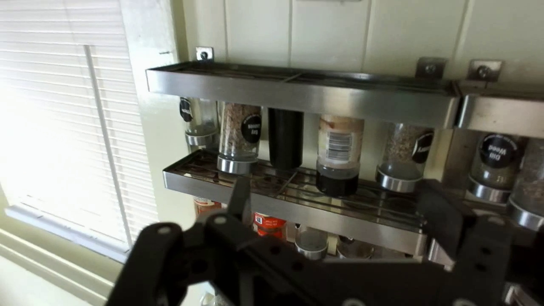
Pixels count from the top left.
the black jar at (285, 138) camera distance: 33 centimeters
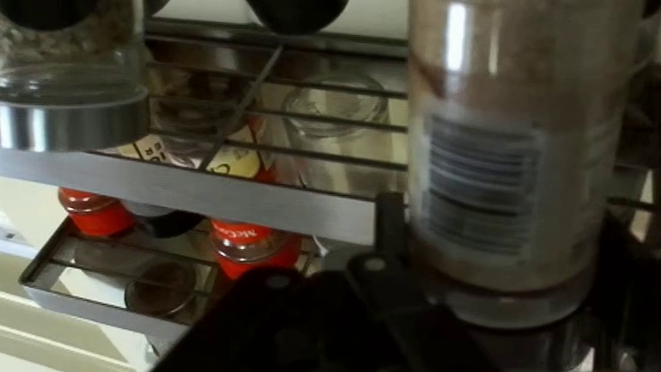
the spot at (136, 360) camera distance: 63 centimeters
